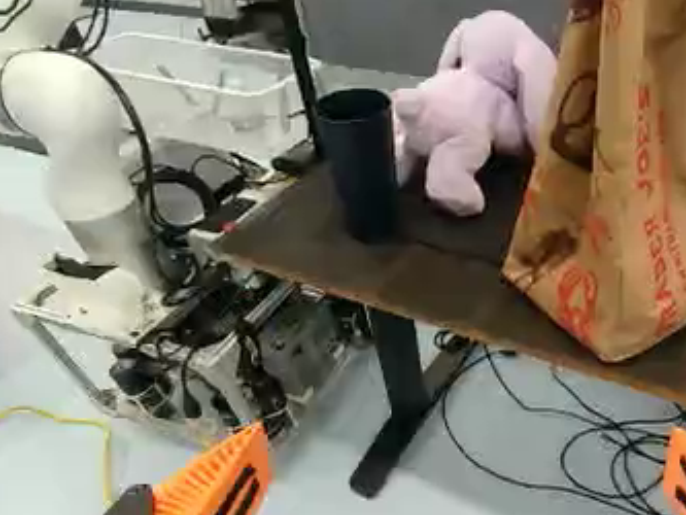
* **more remote of the pink plush toy at (481,104) and the brown paper bag at (645,219):** The pink plush toy.
* **viewer distance to pixel (62,406):** 57.8 inches.
* **the brown paper bag at (645,219) / the pink plush toy at (481,104) distance:** 14.3 inches.
* **real distance the dark cup at (361,165) to the desk at (410,285):** 5.8 inches.
* **depth of pixel (513,188):** 27.9 inches.
* **pixel (112,235) depth (from camera):** 37.2 inches.
